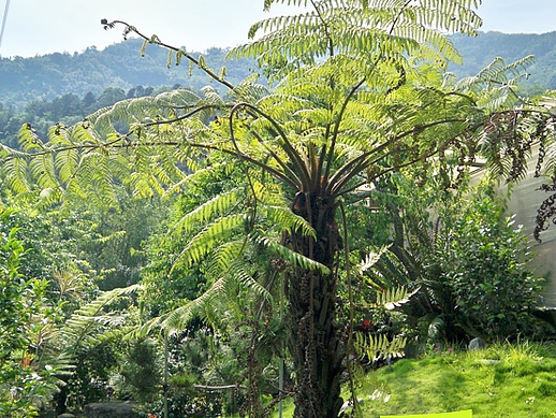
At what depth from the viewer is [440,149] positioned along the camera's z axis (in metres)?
2.56

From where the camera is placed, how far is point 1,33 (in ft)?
15.3

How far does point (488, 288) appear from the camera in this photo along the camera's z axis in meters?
5.07

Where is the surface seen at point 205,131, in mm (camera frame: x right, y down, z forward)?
(-331, -353, 2981)

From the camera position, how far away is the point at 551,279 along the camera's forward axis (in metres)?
5.56

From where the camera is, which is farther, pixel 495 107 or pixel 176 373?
pixel 176 373

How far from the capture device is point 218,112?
3.23 m

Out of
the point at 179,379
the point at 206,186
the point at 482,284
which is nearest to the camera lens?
the point at 482,284

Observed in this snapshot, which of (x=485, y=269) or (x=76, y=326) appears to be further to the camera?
(x=76, y=326)

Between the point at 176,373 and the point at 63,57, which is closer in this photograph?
the point at 176,373

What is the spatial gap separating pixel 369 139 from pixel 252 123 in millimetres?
600

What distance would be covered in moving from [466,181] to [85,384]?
5543mm

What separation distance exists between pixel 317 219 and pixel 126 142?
909 mm

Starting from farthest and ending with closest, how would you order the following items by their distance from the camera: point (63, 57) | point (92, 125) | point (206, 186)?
point (63, 57)
point (206, 186)
point (92, 125)

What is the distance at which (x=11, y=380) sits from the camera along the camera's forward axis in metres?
3.78

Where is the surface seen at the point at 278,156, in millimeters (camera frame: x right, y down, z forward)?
(3, -236, 2926)

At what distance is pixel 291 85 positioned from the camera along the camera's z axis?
2802mm

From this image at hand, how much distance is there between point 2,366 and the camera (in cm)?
368

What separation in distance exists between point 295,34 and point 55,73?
3865 cm

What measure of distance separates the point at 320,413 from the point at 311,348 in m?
0.27

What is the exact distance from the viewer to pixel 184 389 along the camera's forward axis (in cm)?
663

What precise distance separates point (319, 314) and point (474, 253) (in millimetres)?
3077

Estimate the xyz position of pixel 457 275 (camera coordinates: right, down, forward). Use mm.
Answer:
(1524, 564, 5493)
